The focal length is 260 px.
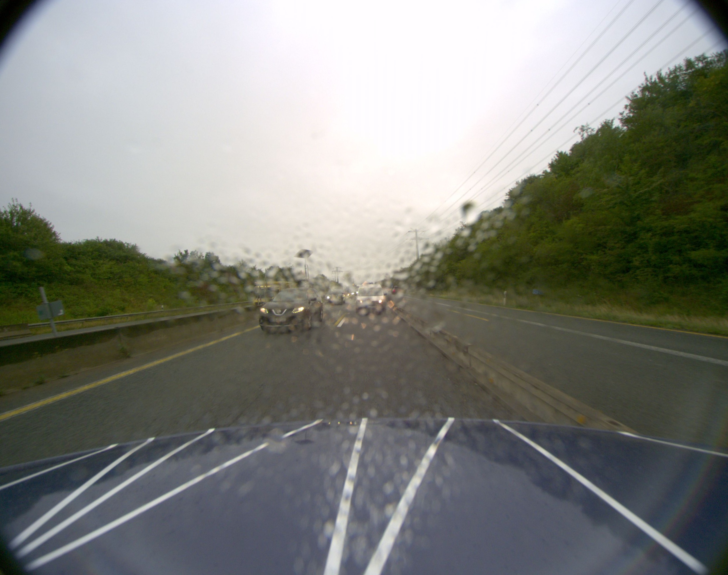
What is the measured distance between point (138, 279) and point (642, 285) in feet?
166

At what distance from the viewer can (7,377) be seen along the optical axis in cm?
431

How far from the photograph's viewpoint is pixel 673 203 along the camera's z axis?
1241 centimetres

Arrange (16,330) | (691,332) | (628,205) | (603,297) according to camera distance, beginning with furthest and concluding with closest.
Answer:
(16,330)
(603,297)
(628,205)
(691,332)

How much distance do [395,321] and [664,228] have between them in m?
12.3

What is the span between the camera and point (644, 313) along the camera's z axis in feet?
34.2

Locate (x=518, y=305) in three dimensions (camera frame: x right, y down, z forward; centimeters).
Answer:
(1022, 99, 1710)

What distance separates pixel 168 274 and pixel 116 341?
45129 mm

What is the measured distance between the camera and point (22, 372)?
451 centimetres

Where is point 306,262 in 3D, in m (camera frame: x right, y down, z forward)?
(-7.37, -3.44, 31.93)

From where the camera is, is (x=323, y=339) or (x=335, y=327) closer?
(x=323, y=339)

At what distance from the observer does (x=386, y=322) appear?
40.5 ft

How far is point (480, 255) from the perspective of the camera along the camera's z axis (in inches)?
1190

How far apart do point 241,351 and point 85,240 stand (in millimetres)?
46195

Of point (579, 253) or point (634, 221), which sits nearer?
point (634, 221)

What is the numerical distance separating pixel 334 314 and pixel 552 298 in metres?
14.2

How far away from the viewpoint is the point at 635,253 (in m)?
12.1

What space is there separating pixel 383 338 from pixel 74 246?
45113 mm

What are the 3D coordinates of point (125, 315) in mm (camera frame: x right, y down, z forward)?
(-23712, 2461, 25261)

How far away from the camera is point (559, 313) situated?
41.3ft

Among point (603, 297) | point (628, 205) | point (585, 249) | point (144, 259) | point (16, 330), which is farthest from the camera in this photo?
point (144, 259)

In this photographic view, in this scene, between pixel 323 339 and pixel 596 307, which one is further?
pixel 596 307

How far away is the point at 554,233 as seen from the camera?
2168cm
